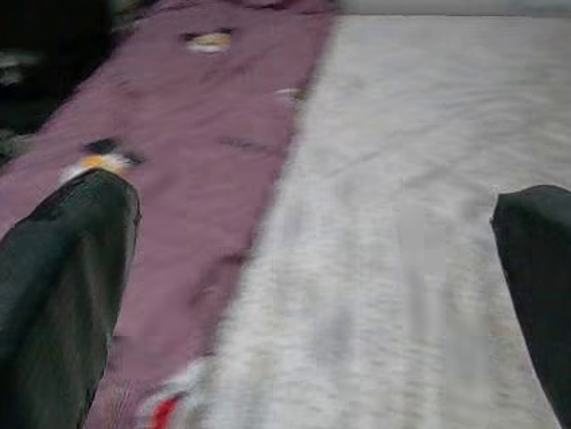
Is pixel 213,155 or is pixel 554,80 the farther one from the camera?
pixel 554,80

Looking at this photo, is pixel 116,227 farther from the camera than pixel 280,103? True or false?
false

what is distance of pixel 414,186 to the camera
79.3cm

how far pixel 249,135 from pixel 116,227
79.4cm

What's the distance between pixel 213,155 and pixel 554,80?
67.3cm

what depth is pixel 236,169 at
80.4cm

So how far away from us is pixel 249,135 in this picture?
87.1cm

